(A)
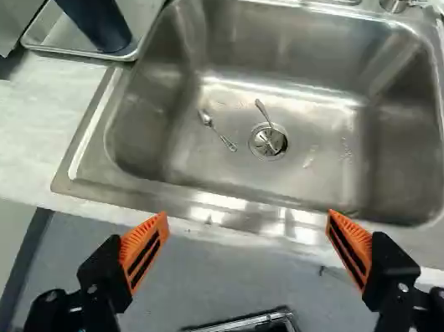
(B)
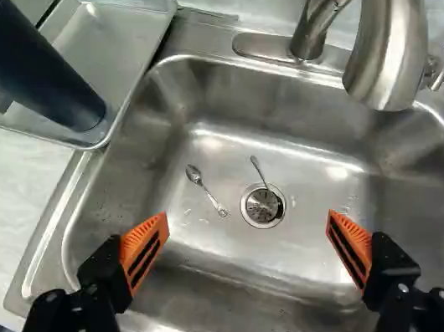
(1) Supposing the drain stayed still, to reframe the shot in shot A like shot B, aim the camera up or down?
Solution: up
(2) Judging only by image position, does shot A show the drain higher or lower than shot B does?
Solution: higher
